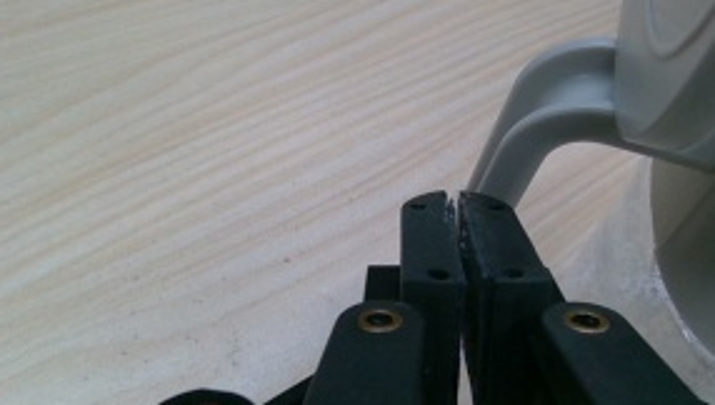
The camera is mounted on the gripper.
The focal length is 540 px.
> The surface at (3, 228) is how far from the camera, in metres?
0.172 metres
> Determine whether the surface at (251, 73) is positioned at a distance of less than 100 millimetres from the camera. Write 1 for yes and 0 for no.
0
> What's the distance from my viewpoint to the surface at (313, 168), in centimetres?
19.6 centimetres
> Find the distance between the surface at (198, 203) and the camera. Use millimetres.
183 millimetres
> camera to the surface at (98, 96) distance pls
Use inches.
8.4 inches
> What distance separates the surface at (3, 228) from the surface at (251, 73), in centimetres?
10.3 centimetres
